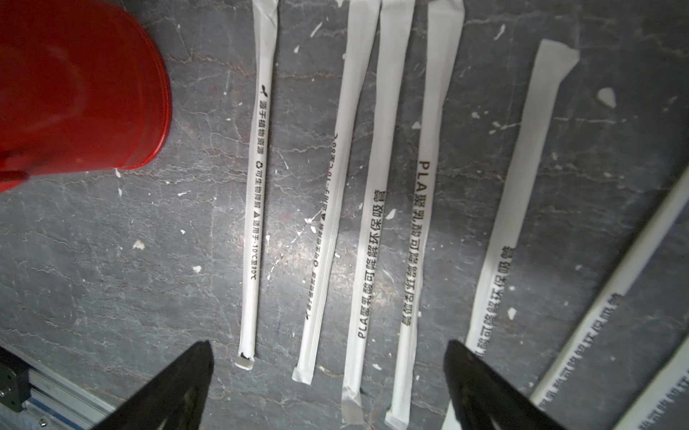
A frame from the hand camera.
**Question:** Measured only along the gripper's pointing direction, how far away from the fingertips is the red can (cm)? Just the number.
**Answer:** 6

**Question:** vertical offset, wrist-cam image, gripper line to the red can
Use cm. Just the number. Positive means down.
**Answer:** -8

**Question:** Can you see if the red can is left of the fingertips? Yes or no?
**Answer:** Yes

